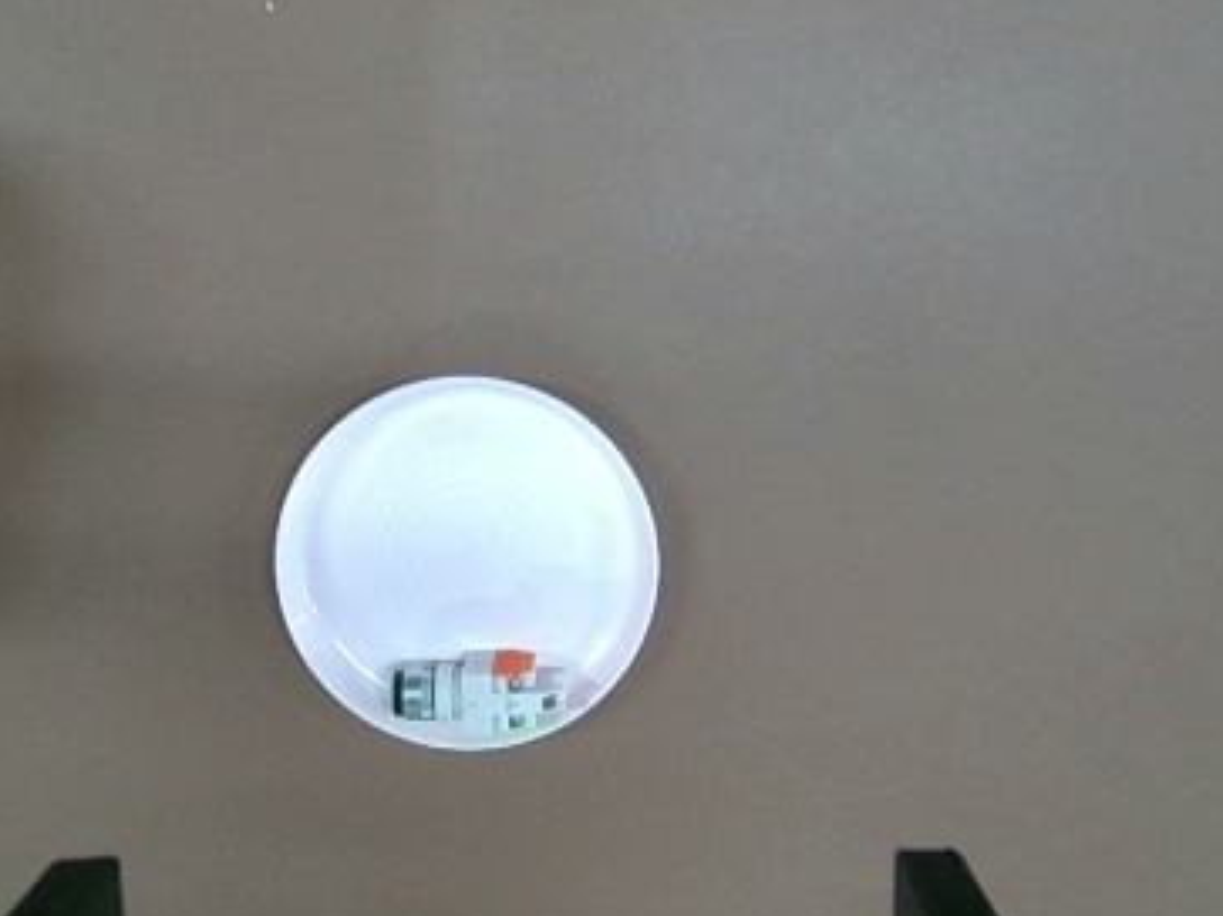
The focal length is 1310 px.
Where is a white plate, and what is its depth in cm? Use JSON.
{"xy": [466, 516], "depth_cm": 63.6}
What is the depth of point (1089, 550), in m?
0.640
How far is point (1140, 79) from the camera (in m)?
0.612
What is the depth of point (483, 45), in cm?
61.2
